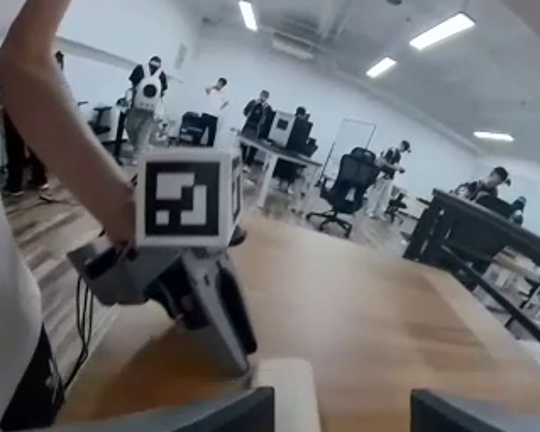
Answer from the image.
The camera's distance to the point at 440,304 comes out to 18.8 in.
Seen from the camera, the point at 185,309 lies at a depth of 8.0 in.
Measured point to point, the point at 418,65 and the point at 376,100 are 53.1 in apart.
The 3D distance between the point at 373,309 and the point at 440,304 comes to 9.0 in.
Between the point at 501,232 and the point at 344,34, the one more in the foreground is the point at 501,232.
